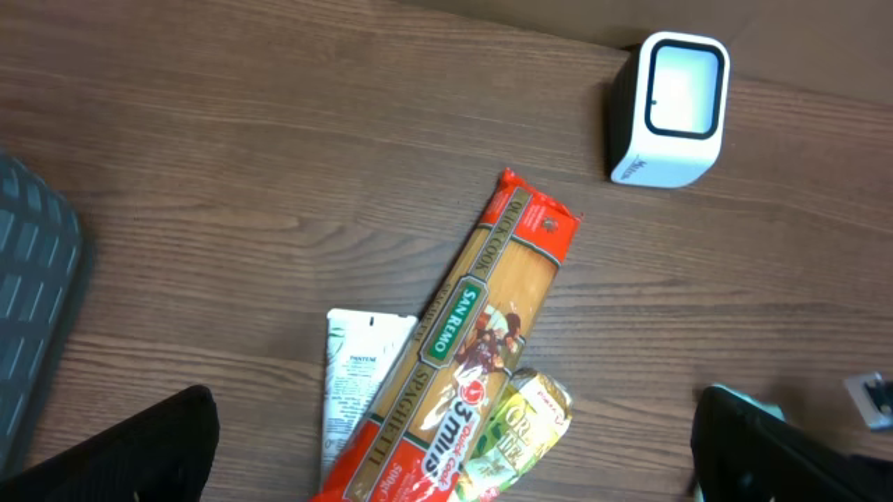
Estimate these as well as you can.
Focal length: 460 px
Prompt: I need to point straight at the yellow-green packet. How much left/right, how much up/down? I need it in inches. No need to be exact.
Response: right 2, down 8

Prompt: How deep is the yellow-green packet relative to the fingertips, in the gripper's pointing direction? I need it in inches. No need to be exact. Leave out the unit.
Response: 7

